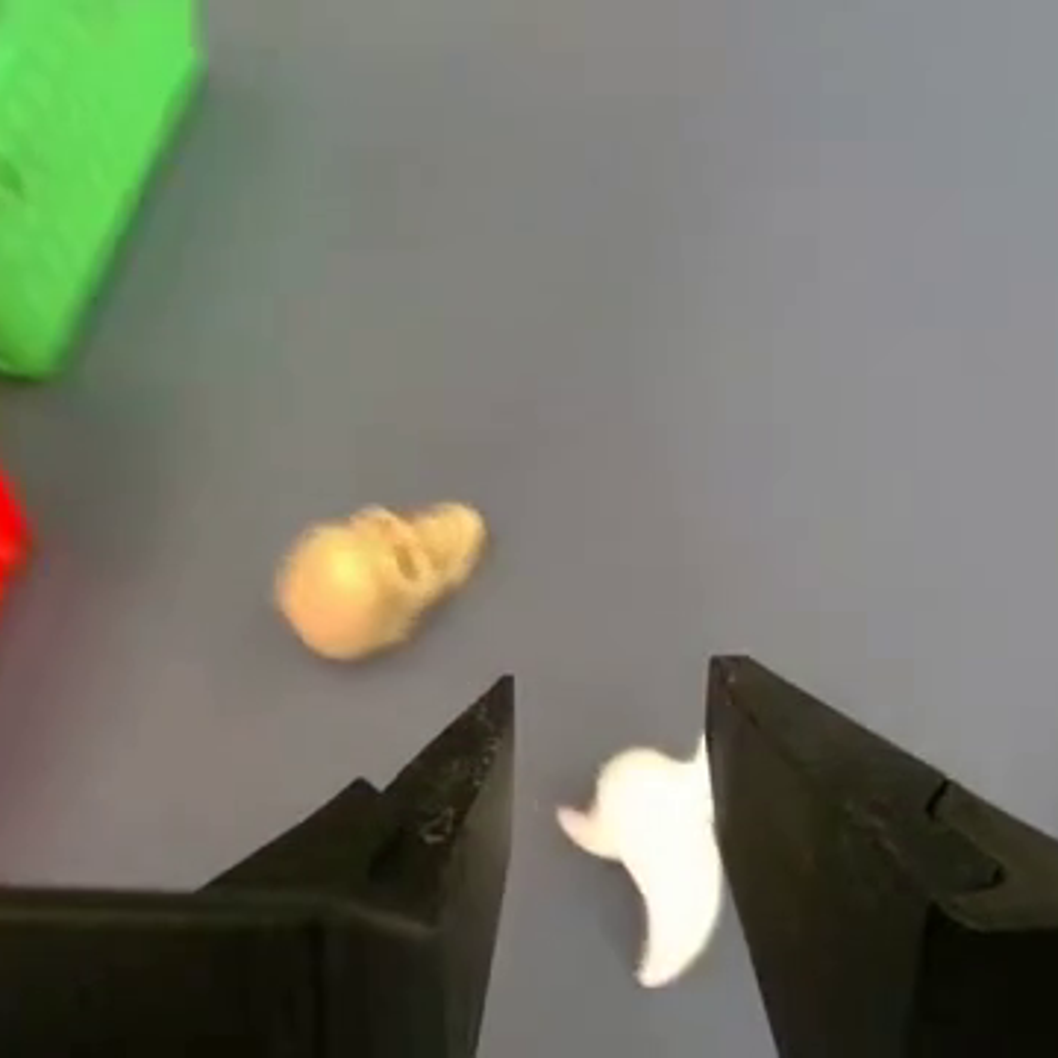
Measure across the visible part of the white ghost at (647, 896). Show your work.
Physical size ≈ 3.5 cm
Edges: (628, 751), (659, 985)
Size in the image = √((659 - 628)² + (985 - 751)²) = 236 px
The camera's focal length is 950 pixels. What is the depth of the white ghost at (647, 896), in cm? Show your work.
Depth = focal length · physical size / size in the image = 950 · 3.5 / 236 = 14.1 cm
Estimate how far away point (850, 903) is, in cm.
6.8
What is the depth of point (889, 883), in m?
0.062
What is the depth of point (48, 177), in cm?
17.0
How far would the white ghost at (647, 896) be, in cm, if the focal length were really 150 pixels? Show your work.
Depth = focal length · physical size / size in the image = 150 · 3.5 / 236 = 2.2 cm
